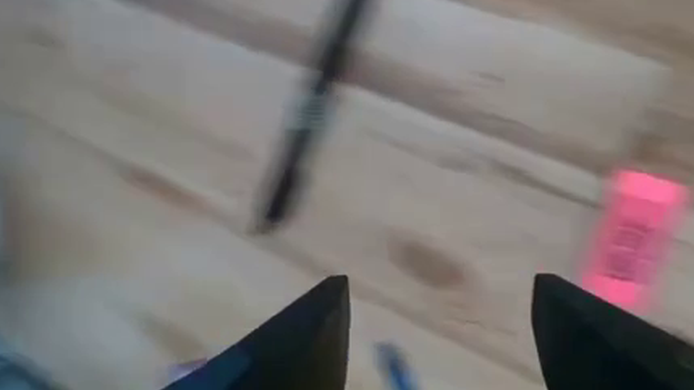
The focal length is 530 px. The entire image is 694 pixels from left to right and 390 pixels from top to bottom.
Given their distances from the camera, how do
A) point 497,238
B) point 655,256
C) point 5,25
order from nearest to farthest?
point 655,256
point 497,238
point 5,25

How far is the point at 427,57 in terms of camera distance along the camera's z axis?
212 mm

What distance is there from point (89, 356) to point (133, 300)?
89 mm

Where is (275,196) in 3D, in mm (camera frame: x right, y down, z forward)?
(-36, 1, 273)

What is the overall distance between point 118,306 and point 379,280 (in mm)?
216

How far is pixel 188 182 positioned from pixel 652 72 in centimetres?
24.0

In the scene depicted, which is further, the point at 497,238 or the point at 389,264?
the point at 389,264

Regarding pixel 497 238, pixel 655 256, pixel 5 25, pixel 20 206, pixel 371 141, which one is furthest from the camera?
pixel 20 206

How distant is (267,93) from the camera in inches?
10.29

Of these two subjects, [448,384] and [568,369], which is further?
[448,384]

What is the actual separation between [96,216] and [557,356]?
13.49 inches

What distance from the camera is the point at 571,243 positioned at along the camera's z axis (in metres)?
0.20

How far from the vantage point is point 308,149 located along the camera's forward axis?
25.6cm

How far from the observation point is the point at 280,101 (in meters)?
0.26

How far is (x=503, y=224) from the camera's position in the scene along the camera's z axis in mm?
211

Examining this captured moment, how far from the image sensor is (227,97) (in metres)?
0.28

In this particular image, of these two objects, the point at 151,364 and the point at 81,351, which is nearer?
the point at 151,364

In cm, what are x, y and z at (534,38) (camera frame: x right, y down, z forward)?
(6.9, -5.8, 18.8)

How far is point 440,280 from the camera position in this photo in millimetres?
233

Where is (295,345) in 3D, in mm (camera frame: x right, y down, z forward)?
(-7, 21, 73)

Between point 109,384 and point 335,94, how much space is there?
0.31 meters

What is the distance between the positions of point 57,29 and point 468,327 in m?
0.30

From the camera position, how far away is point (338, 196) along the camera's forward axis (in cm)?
25.3
